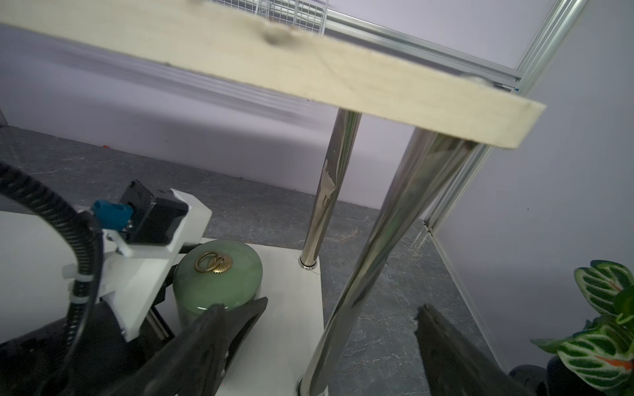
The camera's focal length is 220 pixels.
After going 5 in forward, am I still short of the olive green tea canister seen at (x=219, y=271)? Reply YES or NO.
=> NO.
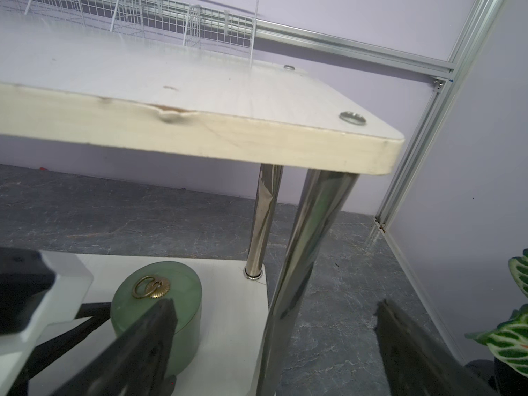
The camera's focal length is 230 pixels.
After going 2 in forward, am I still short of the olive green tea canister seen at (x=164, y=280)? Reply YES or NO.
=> YES.
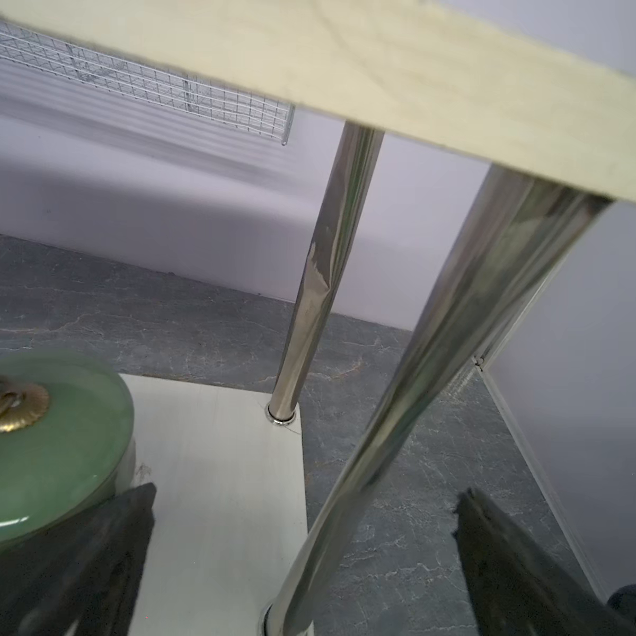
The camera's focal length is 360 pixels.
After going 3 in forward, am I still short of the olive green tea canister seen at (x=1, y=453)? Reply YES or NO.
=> NO.
